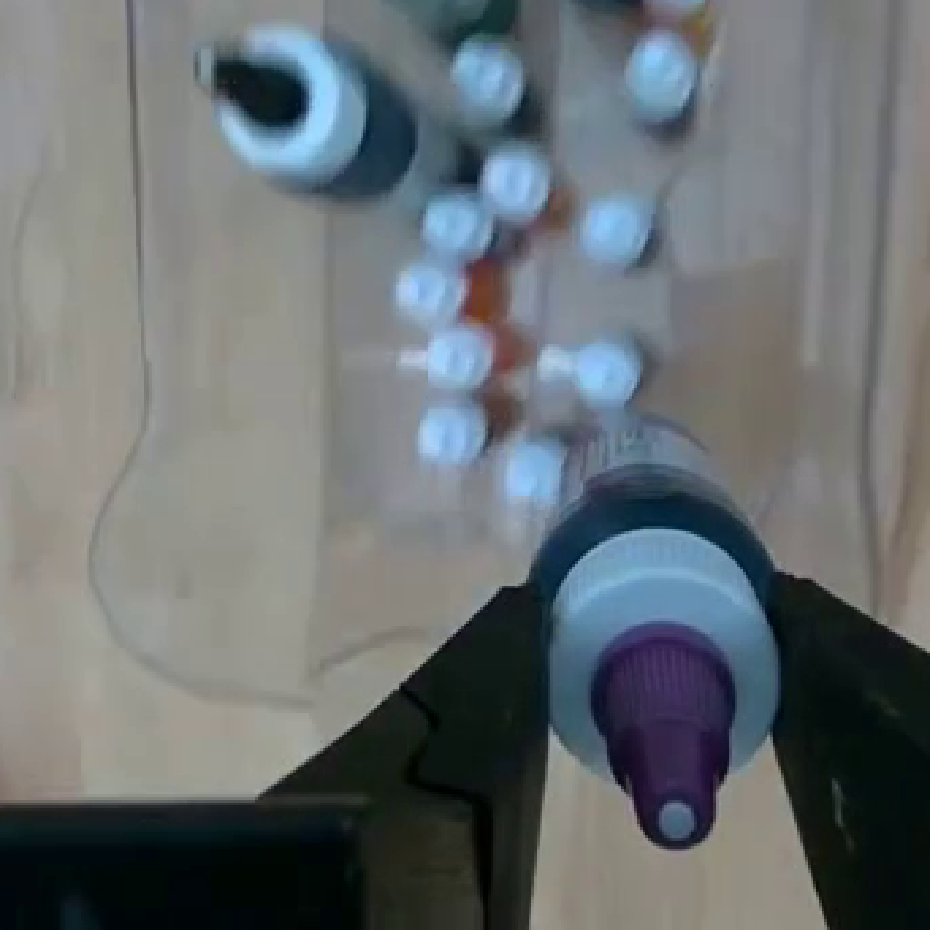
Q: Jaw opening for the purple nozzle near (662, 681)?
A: 1.2 centimeters
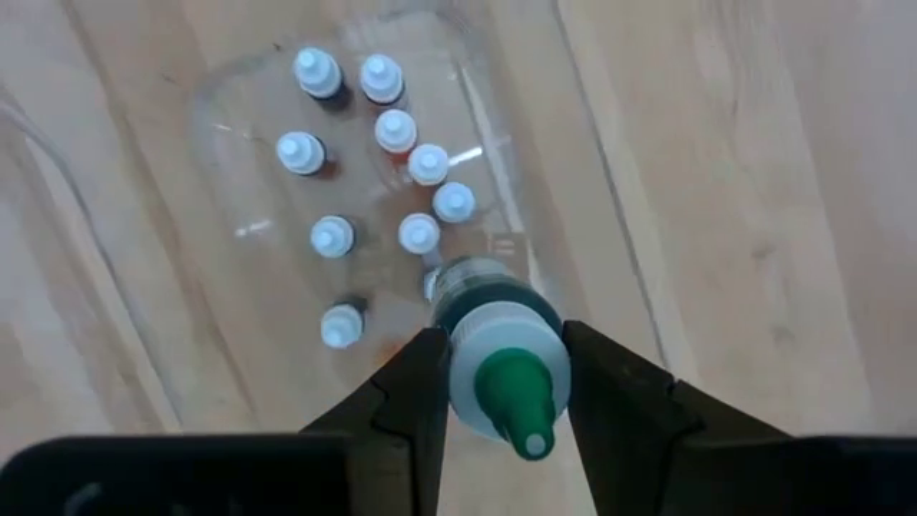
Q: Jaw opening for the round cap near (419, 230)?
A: 1.9 centimeters
